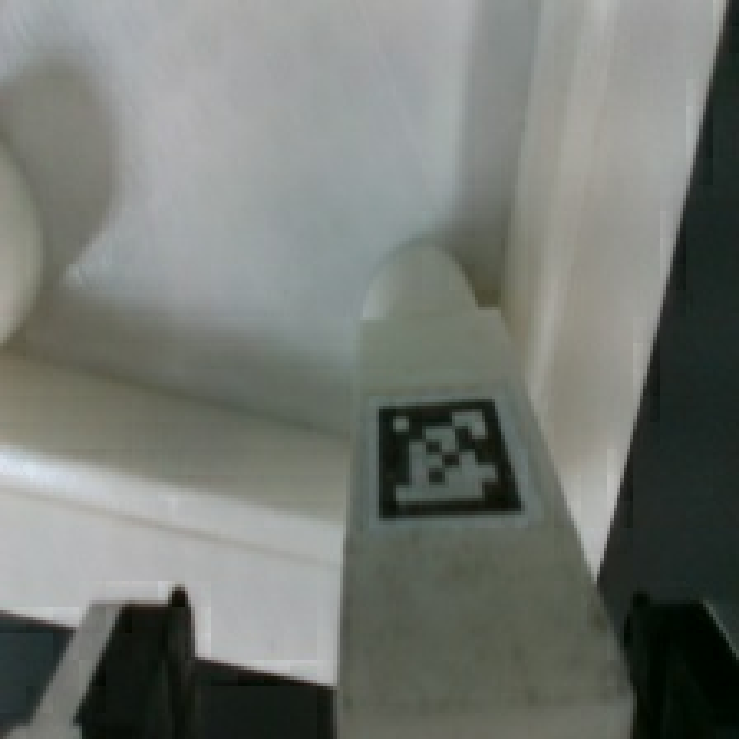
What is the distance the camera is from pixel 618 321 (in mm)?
113

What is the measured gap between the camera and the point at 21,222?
126mm

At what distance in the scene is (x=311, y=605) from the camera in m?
0.128

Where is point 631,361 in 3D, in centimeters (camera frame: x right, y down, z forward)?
(5.7, 0.0, 11.5)

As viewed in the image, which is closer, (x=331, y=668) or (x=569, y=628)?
(x=569, y=628)

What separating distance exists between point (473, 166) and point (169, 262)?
79 millimetres

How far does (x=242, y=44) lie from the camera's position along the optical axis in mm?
123

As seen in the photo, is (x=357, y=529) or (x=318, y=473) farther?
(x=318, y=473)

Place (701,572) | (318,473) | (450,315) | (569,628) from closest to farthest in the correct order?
(569,628) → (450,315) → (318,473) → (701,572)

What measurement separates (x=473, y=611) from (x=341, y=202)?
82 mm

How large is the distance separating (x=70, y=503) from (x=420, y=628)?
0.096 m

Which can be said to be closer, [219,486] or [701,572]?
[219,486]

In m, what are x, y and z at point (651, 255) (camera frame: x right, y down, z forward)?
(0.058, -0.013, 0.110)

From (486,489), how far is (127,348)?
10.4cm

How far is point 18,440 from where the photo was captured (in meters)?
0.121

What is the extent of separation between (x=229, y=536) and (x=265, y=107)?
0.058m

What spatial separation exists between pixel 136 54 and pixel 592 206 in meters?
0.104

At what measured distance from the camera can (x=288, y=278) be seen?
13.6 cm

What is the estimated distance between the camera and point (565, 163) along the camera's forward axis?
10.5 cm

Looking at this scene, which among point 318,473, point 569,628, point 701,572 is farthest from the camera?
point 701,572

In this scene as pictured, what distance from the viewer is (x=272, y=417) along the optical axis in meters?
0.144

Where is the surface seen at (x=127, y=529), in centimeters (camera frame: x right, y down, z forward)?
(-5.8, 2.2, 12.3)

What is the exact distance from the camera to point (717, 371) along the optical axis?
14.7cm
